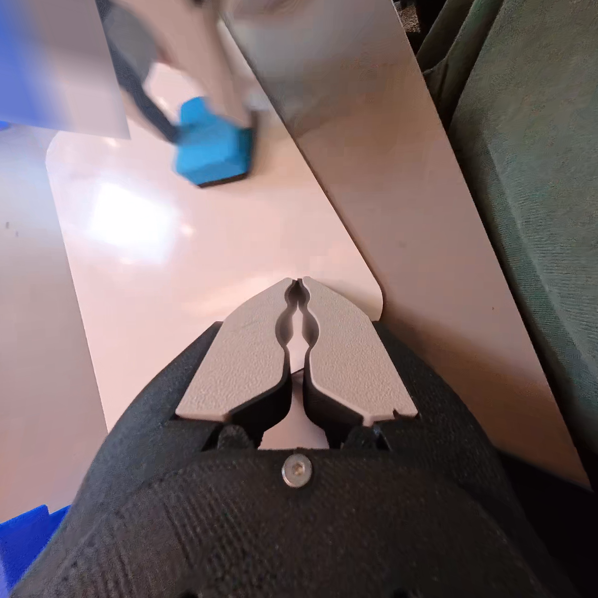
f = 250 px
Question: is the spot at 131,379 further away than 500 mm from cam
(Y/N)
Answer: N

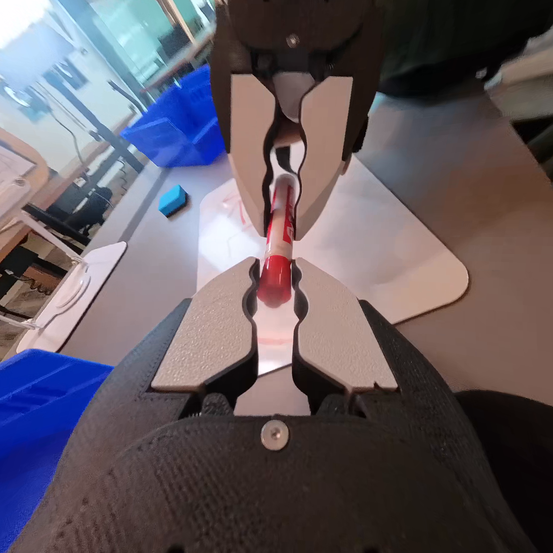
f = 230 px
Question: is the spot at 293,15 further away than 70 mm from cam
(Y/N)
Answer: Y

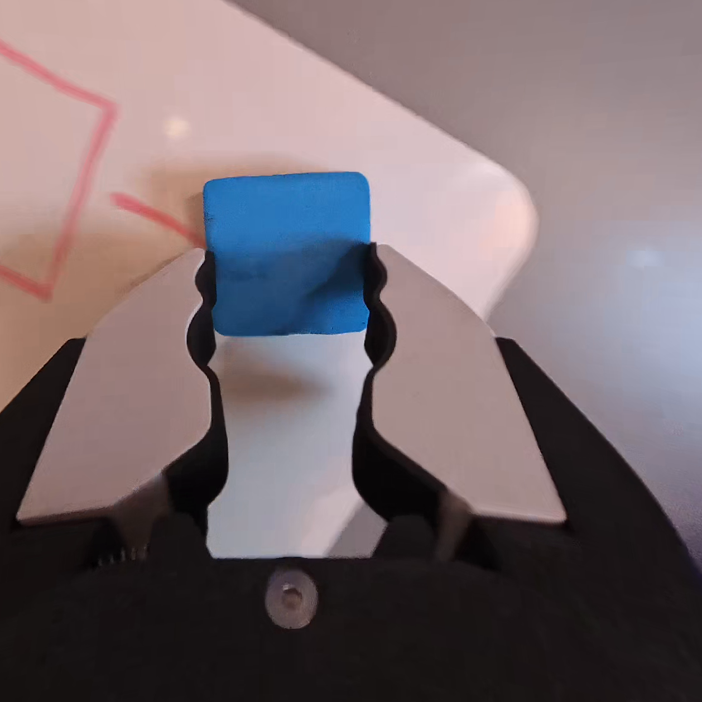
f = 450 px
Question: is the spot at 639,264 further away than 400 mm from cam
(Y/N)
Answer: N

